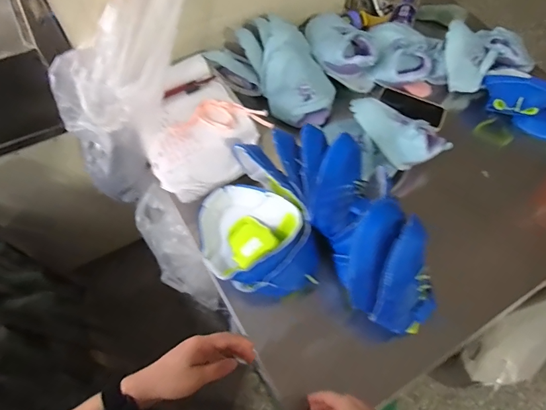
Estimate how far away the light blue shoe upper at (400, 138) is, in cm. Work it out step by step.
Endpoints: (362, 97), (428, 160)
Real size ≈ 19.0 cm
Size in pixels = √((428 − 362)² + (160 − 97)²) = 91 px
Focal length ≈ 370 px
Distance = focal length × real size ÷ size in pixels = 370 × 19.0 ÷ 91 = 77.3 cm
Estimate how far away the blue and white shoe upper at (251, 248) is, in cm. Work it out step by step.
Endpoints: (200, 240), (314, 240)
Real size ≈ 20.3 cm
Size in pixels = 314 − 200 = 114 px
Distance = focal length × real size ÷ size in pixels = 370 × 20.3 ÷ 114 = 65.9 cm
